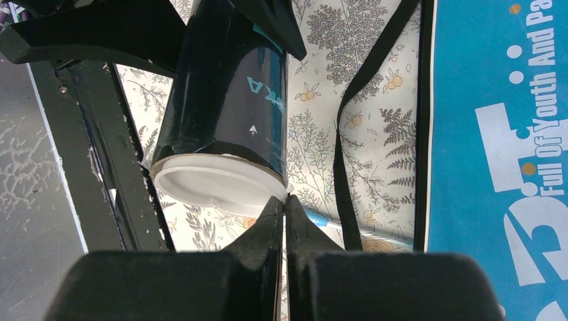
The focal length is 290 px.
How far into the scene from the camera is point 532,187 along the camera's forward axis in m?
0.267

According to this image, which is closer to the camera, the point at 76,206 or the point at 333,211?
the point at 333,211

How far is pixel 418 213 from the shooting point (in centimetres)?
28.1

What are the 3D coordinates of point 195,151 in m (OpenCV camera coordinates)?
(-0.039, -0.005, 0.123)

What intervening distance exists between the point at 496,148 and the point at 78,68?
52.2 cm

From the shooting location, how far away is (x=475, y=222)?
27.4 cm

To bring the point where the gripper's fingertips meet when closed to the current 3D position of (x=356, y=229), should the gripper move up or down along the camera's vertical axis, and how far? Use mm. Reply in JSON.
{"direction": "down", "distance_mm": 52}

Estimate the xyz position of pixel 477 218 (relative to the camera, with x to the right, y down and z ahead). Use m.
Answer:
(0.183, 0.052, 0.274)

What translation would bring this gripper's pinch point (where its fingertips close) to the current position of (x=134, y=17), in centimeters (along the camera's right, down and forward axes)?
(-8.6, -10.2, 1.5)

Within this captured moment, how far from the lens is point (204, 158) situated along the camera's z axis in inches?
4.80

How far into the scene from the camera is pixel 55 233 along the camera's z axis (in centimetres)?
41.2

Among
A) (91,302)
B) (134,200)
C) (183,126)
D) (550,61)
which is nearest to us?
(91,302)

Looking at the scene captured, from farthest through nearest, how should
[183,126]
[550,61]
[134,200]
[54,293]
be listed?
[54,293]
[134,200]
[550,61]
[183,126]

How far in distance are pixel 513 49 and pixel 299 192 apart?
0.831ft

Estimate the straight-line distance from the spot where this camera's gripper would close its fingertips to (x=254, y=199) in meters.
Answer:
0.018

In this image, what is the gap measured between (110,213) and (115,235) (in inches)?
1.18

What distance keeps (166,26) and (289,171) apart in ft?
0.666

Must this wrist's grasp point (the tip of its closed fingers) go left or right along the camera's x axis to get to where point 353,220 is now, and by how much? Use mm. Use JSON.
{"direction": "right", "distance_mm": 74}

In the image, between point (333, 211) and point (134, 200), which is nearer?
point (333, 211)

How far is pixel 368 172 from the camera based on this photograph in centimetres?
32.2

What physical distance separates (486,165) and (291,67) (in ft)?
0.748

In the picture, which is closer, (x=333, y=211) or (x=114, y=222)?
(x=333, y=211)

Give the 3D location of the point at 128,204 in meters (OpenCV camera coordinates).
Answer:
(-0.212, 0.055, 0.387)

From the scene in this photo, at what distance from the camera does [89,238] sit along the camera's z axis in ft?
1.310

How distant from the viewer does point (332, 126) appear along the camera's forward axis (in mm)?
330

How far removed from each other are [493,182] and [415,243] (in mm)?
94

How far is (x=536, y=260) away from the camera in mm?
265
